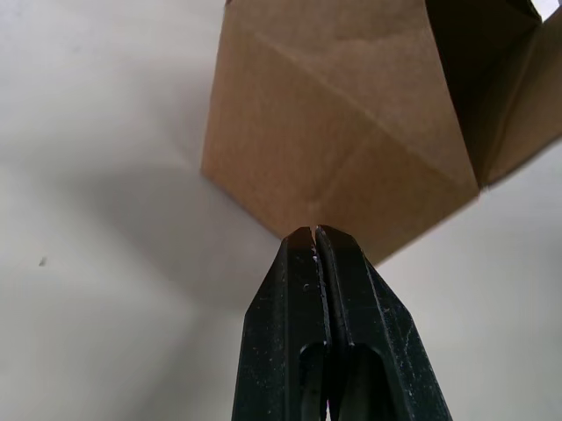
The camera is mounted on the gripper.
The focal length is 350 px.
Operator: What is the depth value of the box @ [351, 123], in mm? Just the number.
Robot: 73
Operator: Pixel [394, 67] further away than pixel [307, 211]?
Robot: nope
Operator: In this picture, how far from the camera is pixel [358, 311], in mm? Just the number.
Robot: 60
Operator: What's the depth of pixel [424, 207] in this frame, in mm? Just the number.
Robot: 79
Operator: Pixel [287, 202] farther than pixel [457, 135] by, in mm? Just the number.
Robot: 30
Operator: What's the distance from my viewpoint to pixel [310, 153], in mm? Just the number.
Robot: 85
